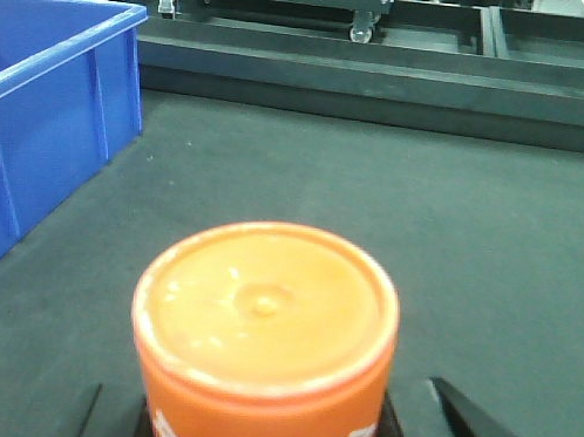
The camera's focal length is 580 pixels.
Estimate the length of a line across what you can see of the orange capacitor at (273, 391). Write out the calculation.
True size ~ 3.7 cm
Endpoints: (147, 391), (384, 391)
Size in pixels = 384 - 147 = 237 px
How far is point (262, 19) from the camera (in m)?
1.684
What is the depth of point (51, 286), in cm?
55.5
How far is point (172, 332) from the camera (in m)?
0.087
